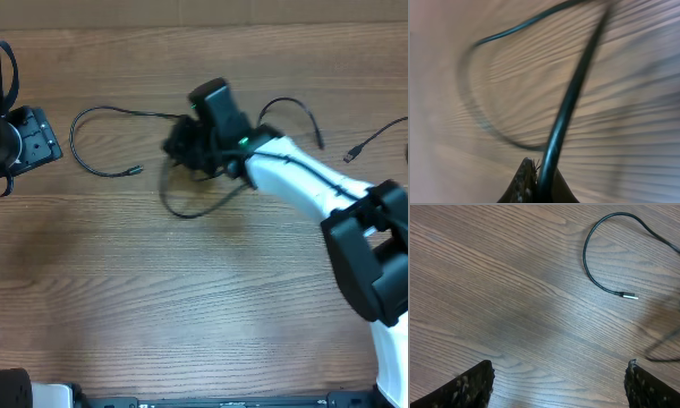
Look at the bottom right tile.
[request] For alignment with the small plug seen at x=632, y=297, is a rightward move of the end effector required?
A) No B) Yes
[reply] B
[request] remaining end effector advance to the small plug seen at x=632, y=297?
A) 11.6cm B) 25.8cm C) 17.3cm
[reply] B
